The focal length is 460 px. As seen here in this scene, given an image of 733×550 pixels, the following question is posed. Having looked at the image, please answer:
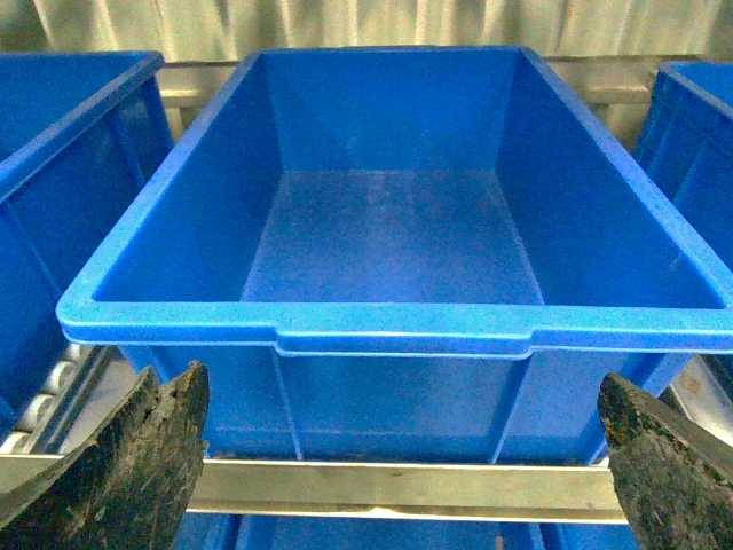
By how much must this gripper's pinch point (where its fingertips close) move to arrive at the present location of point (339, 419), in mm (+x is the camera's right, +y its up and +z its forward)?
(-25, -67, 192)

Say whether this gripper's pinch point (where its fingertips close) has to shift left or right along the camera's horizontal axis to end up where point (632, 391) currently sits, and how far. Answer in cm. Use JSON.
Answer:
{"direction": "right", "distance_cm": 4.7}

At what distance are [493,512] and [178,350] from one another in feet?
0.799

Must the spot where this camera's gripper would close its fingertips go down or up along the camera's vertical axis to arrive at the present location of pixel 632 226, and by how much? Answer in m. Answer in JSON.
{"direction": "up", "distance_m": 0.059}

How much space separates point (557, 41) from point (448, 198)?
69.2 centimetres

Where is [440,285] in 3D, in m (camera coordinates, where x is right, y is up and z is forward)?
(0.079, -0.005, 0.485)

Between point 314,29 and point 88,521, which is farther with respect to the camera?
point 314,29

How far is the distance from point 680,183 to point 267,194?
46.4cm

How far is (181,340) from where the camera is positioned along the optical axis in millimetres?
218

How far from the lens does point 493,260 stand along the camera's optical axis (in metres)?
0.514

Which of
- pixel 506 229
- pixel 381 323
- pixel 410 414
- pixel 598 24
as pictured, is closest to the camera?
pixel 381 323

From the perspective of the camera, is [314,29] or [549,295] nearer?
[549,295]

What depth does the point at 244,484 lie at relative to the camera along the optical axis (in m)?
0.337

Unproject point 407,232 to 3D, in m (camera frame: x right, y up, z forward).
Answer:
(0.051, 0.060, 0.559)

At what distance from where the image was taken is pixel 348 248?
537mm

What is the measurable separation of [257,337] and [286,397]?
0.067m

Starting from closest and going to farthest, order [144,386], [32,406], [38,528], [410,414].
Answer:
[38,528] < [144,386] < [410,414] < [32,406]

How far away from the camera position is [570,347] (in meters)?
0.212

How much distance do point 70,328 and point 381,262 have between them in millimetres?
342

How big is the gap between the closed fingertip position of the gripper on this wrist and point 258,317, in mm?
127

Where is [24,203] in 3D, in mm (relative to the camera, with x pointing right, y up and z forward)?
(-273, 62, 362)

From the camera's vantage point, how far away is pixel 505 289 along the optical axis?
0.478 meters

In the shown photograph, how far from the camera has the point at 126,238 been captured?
0.264 meters

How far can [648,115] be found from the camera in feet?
1.719

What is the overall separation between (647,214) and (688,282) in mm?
57

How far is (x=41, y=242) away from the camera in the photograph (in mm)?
383

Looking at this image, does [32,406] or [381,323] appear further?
[32,406]
